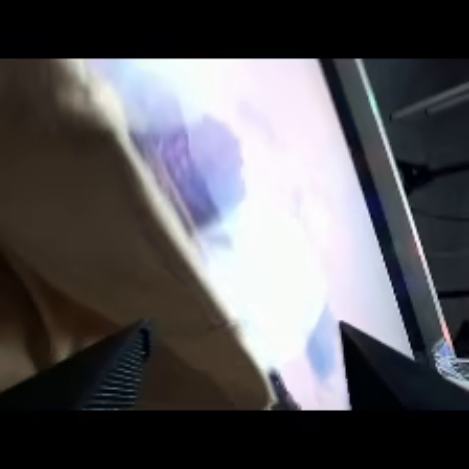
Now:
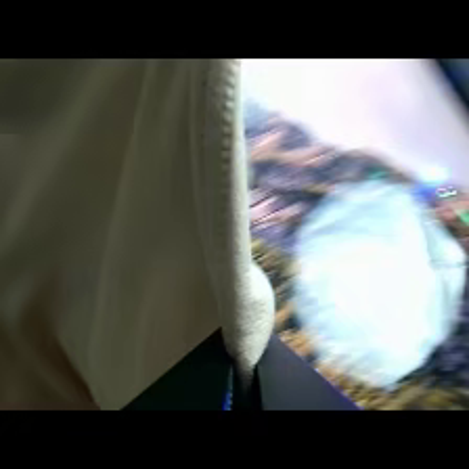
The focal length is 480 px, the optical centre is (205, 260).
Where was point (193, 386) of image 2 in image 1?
on the gripper
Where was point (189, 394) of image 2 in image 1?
on the gripper
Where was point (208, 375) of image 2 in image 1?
on the gripper
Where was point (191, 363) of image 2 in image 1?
on the gripper
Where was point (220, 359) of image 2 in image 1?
on the gripper
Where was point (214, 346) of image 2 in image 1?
on the gripper
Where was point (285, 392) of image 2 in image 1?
on the gripper
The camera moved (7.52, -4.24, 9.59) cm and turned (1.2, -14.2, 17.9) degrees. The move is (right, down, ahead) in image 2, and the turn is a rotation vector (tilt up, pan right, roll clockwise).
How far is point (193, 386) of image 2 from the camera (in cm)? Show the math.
Match in image 1: it moves with the camera, so can't triangulate
Depth by eye ≈ 11.3 cm
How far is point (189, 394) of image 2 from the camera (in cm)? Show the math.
Match in image 1: it moves with the camera, so can't triangulate
Depth by eye ≈ 10.8 cm
